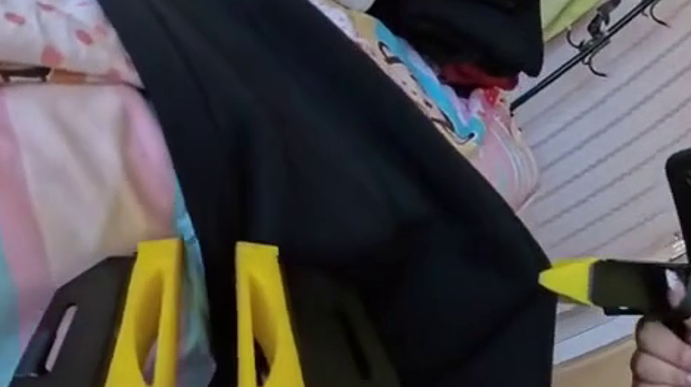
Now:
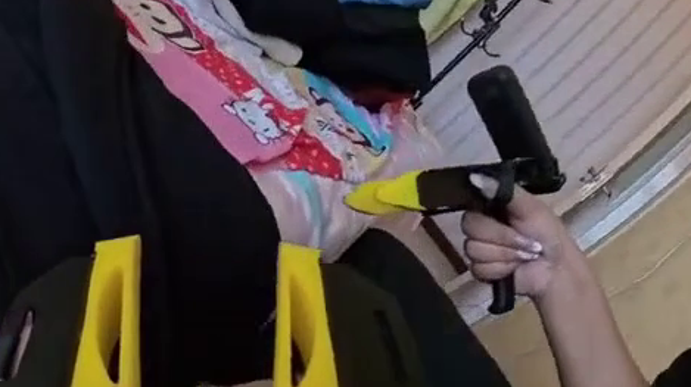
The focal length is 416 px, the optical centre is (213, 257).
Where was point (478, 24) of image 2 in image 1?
[585, 37]
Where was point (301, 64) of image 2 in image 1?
[372, 10]
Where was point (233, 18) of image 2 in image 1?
out of view
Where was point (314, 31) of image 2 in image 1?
out of view
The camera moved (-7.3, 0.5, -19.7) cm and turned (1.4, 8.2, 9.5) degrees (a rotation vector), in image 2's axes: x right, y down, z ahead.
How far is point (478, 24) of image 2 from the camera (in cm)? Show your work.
Match in image 1: (585, 37)
Lens distortion: too large to triangulate
Estimated depth ≈ 171.2 cm
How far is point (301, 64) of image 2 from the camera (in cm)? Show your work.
Match in image 1: (372, 10)
Lens distortion: too large to triangulate
Estimated depth ≈ 76.1 cm
